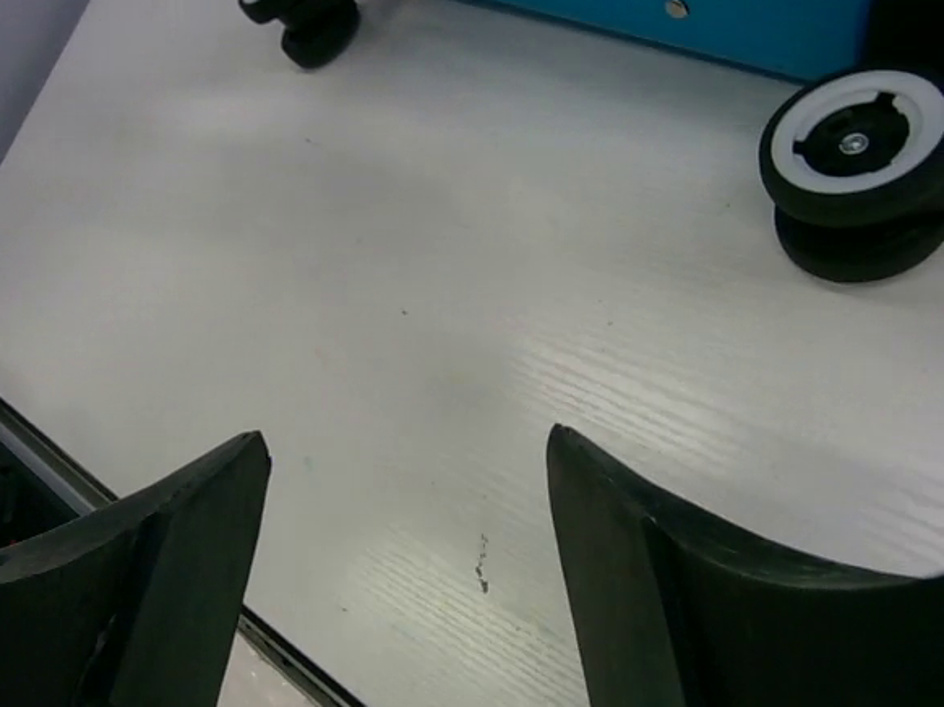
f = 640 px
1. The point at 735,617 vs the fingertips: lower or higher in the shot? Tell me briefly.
In the shot, the point at 735,617 appears lower than the fingertips.
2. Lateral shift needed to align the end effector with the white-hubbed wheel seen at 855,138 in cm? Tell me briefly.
14.0 cm to the right.
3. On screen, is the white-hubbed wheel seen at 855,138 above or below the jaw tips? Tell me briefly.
The white-hubbed wheel seen at 855,138 appears above the jaw tips in the picture.
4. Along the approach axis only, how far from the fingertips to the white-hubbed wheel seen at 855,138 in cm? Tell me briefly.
10.1 cm or so.
